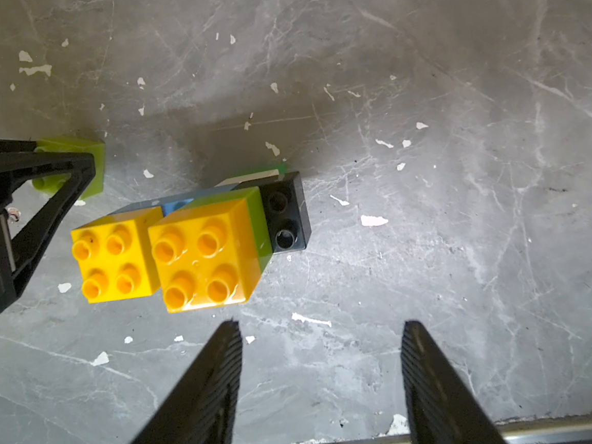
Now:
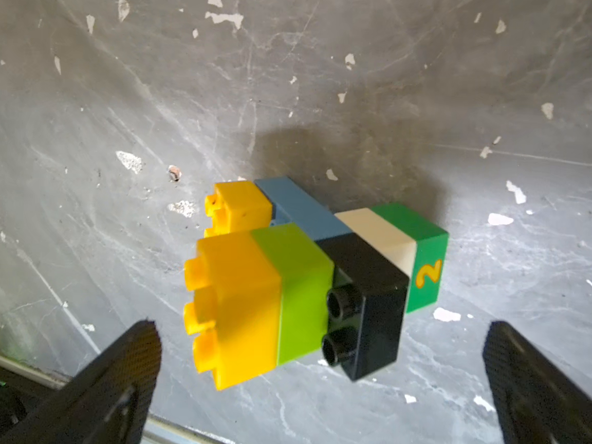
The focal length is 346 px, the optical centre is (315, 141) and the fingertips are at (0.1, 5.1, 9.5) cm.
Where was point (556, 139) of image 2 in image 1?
[285, 105]
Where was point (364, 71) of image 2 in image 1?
[153, 87]
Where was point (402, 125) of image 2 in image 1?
[189, 121]
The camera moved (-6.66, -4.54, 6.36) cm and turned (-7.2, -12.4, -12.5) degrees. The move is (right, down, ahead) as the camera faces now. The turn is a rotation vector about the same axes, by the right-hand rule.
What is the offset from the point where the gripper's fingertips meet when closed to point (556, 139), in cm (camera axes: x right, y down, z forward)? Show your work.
Match in image 1: (285, 105)
Lens distortion: small
Without the rotation = (285, 105) rotated by (7.2, 12.4, 12.5) degrees = (374, 62)
Shift in x = 374 − 556 = -182 px
Pixels from centre = 374 − 315 = 59 px
Depth = (focal length × move right − pixels from centre × move ahead) / shift = (346 × (-6.66) − 59 × 6.36) / (-182) = (-2304.36 − 375.24) / (-182) = -2679.6 / (-182) = 14.7 cm
Right of the camera = (x − centre x) × depth / focal length = (556 − 315) × 14.7 / 346 = 10.2 cm
Down from the camera = (y − centre y) × depth / focal length = (139 − 141) × 14.7 / 346 = -0.1 cm
From the fingertips = (right, down, depth) − fingertips = (10.2, -0.1, 14.7) − (0.1, 5.1, 9.5) = (10.1, -5.2, 5.2) cm
Would closing now pinch that exact spot? no
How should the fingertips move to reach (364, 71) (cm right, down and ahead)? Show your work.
Match in image 1: (153, 87)
Lens distortion: small
Without the rotation = (153, 87) rotated by (7.2, 12.4, 12.5) degrees = (252, 22)
Shift in x = 252 − 364 = -112 px
Pixels from centre = 252 − 315 = -63 px
Depth = (focal length × move right − pixels from centre × move ahead) / shift = (346 × (-6.66) − (-63) × 6.36) / (-112) = (-2304.36 − (-400.68)) / (-112) = -1903.68 / (-112) = 17.0 cm
Right of the camera ≈ 2.4 cm
Down from the camera ≈ -3.2 cm
From the fingertips = (right, down, depth) − fingertips = (2.4, -3.2, 17.0) − (0.1, 5.1, 9.5) = (2.3, -8.3, 7.5) cm
Would closing now pinch that exact spot? no
